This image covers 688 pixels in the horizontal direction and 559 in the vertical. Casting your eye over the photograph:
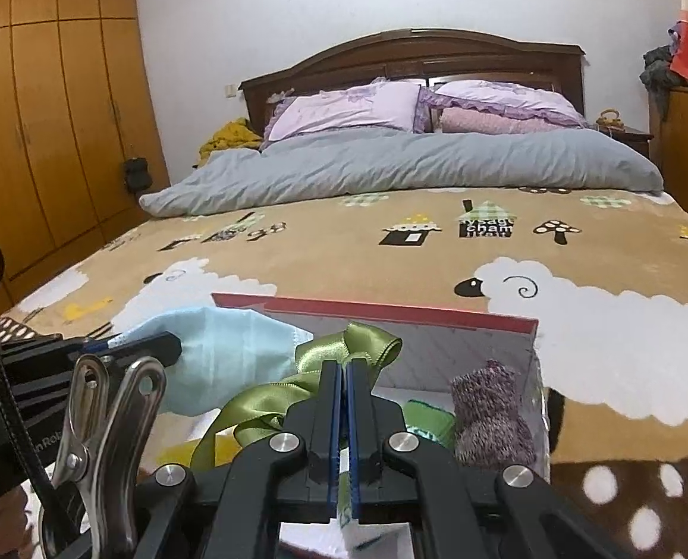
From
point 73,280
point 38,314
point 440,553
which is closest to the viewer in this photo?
point 440,553

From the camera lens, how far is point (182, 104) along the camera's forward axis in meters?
2.36

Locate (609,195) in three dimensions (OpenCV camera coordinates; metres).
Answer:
(0.637, -0.199, 0.694)

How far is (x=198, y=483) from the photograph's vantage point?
0.228ft

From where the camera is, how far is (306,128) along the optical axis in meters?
1.51

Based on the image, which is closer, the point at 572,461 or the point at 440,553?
the point at 440,553

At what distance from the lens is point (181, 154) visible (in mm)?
2581

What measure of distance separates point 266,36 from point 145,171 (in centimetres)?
130.1

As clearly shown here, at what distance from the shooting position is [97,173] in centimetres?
200.2

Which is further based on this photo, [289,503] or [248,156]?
[248,156]

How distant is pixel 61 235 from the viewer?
177.5 centimetres

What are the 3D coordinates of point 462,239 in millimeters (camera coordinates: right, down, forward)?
(196, -66, 582)

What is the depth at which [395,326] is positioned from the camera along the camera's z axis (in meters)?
0.27

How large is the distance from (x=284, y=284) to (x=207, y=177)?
94.4 centimetres

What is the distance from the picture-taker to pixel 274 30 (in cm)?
192.1

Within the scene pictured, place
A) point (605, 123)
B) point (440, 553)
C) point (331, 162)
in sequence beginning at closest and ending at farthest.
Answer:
point (440, 553) < point (331, 162) < point (605, 123)

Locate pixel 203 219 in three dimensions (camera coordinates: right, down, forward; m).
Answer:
(-0.448, -0.191, 1.095)

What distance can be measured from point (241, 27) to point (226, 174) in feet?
4.87

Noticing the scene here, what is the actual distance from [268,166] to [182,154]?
1833 mm

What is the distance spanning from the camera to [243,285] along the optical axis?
0.56 m

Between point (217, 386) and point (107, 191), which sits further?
point (107, 191)

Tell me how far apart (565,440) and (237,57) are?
2.62m

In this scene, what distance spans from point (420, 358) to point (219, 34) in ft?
8.63
